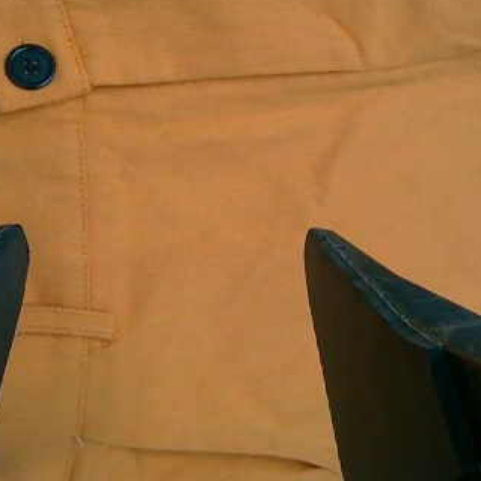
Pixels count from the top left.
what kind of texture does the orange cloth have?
it has a fine woven texture with some soft creases.

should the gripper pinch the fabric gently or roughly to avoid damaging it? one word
gently

How wide do my fingers need to spread to hold the small dark button at (x=29, y=65)? (Unit: mm)
~20 mm

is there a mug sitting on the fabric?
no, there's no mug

